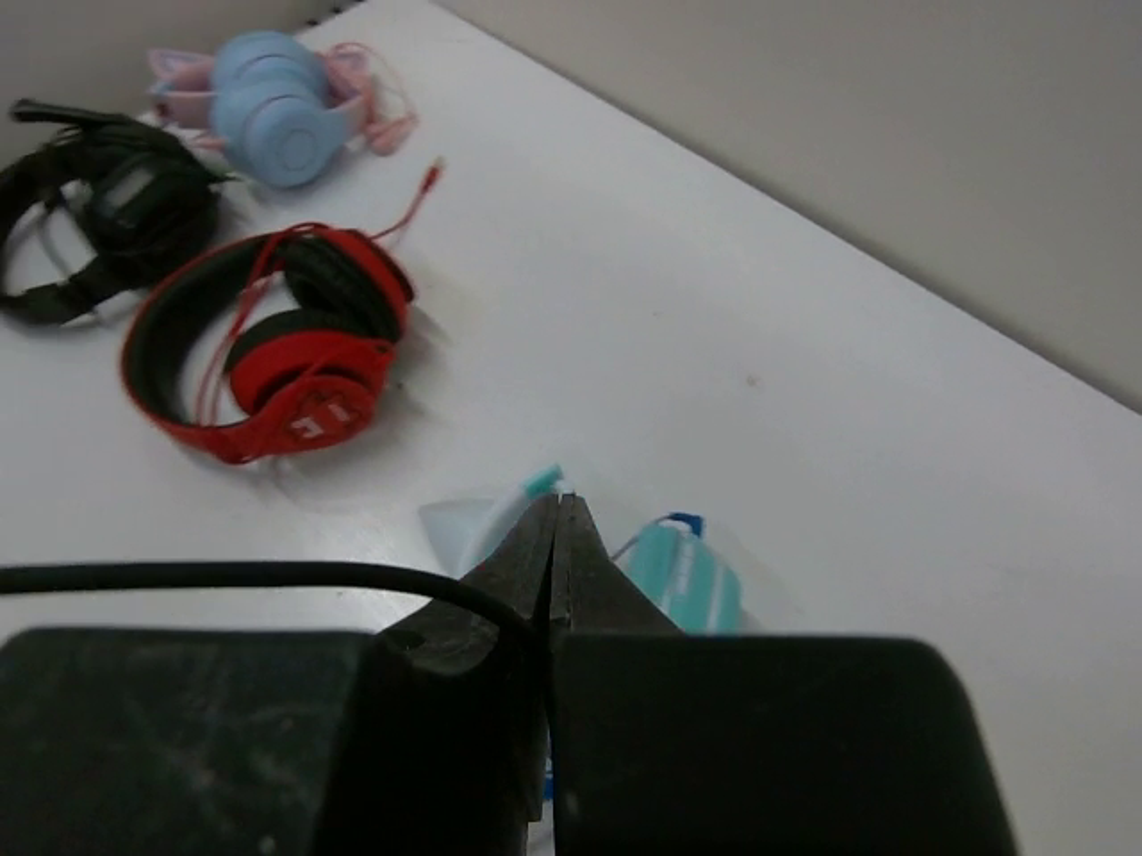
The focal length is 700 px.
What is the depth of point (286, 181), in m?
0.54
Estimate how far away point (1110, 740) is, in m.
0.34
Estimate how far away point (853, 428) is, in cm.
43.1
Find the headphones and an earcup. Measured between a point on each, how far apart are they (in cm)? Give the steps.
Headphones: pixel (148, 209), depth ≈ 47.2 cm
Earcup: pixel (279, 132), depth ≈ 51.0 cm
Gap in the image plane ≈ 9.9 cm
Depth gap = 51.0 − 47.2 = 3.8 cm
Total distance = √(gap in the image plane² + depth gap²) = √(9.9² + 3.8²) = 10.6 cm
